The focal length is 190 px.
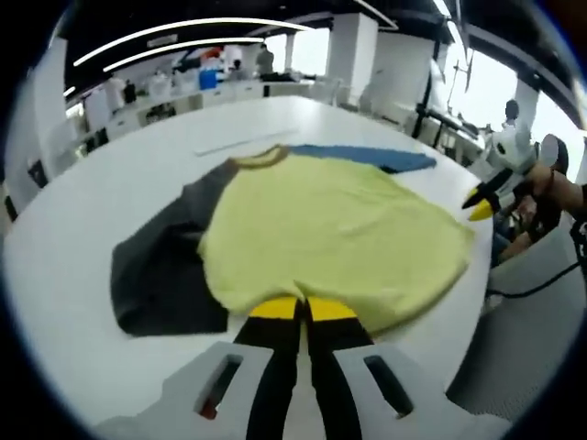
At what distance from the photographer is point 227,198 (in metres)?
0.28

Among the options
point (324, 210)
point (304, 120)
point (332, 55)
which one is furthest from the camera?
point (332, 55)

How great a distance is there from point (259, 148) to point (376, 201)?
0.924 feet

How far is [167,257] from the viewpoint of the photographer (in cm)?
18.4

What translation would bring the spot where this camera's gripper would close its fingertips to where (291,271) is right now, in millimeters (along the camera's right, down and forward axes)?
(-7, 9, 75)

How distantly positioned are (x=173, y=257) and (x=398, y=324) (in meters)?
0.26

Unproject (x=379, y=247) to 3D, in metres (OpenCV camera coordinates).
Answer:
(0.101, 0.041, 0.234)

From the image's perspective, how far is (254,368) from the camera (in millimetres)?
46

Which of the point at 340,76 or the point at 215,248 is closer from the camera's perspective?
the point at 215,248

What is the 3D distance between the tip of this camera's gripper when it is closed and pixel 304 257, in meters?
0.09

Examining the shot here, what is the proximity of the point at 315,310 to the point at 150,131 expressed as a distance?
2.865 feet

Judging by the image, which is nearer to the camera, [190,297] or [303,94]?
[190,297]

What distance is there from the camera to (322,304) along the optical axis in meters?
0.10

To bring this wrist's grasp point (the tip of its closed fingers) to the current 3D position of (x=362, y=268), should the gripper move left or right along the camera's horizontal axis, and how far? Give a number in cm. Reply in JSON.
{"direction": "right", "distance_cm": 7.4}

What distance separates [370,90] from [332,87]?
1.49 meters

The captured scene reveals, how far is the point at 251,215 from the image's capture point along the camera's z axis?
25.5cm

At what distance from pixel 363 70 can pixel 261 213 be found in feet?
15.92

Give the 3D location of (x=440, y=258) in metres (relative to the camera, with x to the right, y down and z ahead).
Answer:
(0.202, 0.061, 0.223)

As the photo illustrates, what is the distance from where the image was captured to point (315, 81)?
215.1 centimetres

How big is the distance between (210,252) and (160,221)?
0.364 ft

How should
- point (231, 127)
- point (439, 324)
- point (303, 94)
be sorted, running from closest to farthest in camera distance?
point (439, 324)
point (231, 127)
point (303, 94)

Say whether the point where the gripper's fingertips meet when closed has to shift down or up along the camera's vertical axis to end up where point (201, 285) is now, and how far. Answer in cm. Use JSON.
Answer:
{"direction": "down", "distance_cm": 2.2}

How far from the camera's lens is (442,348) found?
12.9cm

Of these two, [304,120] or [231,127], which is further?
[304,120]

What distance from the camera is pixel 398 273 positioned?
0.20 m

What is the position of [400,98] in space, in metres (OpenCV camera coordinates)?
(2.394, -2.800, 3.598)

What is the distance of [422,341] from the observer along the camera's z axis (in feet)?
0.46
